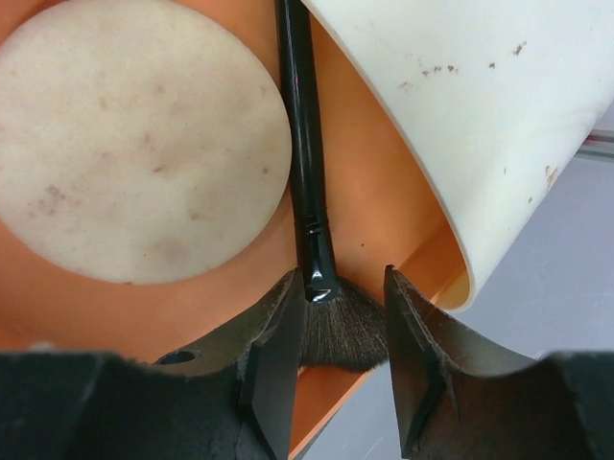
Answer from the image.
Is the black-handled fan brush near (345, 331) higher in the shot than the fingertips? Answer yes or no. No
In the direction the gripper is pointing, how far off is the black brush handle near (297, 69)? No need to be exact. 2 inches
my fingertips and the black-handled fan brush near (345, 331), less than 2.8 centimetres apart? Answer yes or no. No
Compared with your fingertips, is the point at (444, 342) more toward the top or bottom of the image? Bottom
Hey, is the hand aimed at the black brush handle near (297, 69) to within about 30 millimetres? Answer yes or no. No
